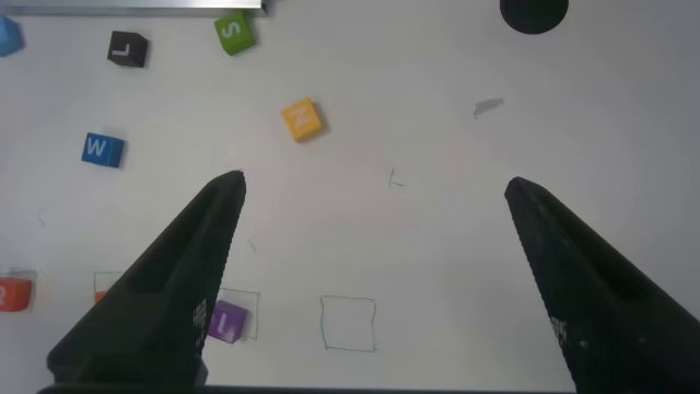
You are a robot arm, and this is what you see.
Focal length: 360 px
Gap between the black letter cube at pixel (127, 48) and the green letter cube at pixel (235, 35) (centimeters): 7.9
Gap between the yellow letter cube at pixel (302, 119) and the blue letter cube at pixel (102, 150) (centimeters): 16.9
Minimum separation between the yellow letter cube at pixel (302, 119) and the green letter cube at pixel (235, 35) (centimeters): 7.7
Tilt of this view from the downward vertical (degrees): 7
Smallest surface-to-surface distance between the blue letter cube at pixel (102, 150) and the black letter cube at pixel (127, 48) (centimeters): 7.2
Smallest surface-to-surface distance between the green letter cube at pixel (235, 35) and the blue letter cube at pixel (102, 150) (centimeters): 13.8
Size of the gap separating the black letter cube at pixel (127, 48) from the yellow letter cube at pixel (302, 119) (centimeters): 16.0
